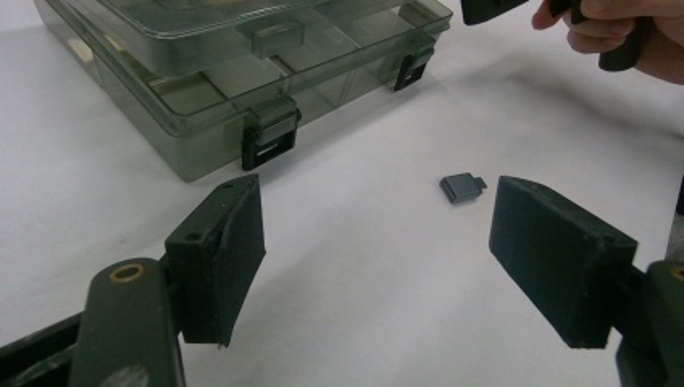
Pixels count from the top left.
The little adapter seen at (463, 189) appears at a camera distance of 18.7 cm.
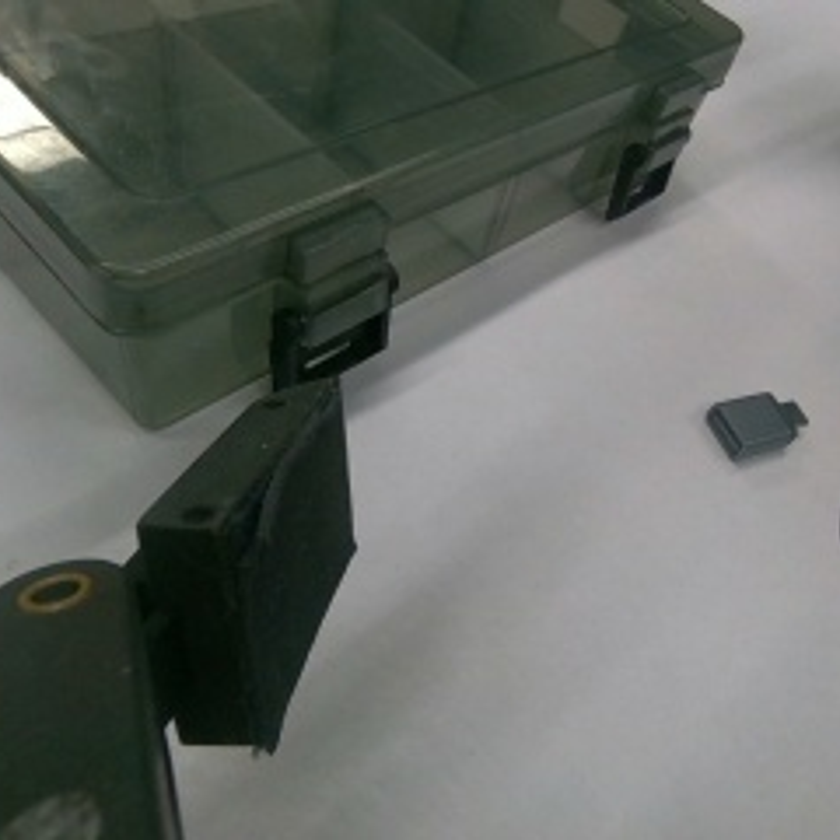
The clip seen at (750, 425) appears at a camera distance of 18.8 cm.
